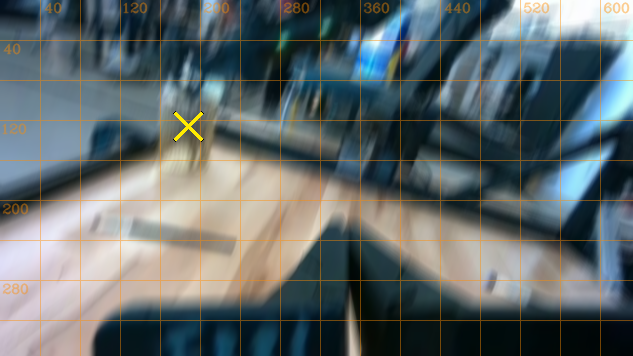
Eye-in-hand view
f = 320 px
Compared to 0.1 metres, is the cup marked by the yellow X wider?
no

